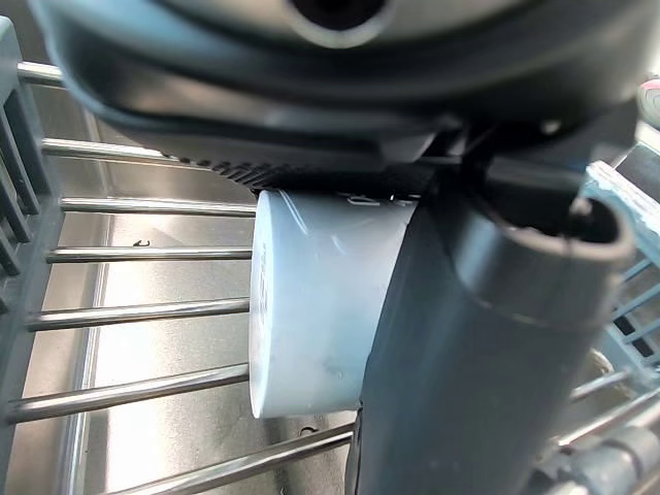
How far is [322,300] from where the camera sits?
7.1cm

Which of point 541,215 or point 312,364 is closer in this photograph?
point 541,215

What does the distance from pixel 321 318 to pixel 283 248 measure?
0.74 inches

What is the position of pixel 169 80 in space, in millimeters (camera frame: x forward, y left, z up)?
(40, 23, 24)

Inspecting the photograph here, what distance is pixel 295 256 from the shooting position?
0.07 m

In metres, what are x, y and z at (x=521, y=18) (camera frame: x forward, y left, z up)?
(0.035, -0.020, 0.028)

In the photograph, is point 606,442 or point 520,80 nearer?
point 520,80

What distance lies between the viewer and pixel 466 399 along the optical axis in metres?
0.05

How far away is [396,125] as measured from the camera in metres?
0.04

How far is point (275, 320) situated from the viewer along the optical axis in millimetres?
72

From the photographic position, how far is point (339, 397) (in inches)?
3.15

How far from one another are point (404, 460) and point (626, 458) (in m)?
0.06

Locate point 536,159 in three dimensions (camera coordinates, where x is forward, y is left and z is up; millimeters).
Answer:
(46, -29, 16)

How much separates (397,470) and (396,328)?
28 millimetres

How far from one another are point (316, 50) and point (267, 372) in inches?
2.74

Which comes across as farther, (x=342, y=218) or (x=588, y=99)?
(x=342, y=218)

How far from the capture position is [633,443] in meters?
0.07

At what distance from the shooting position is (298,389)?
3.09 inches

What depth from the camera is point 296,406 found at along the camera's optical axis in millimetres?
83

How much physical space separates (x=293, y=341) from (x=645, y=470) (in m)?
0.09
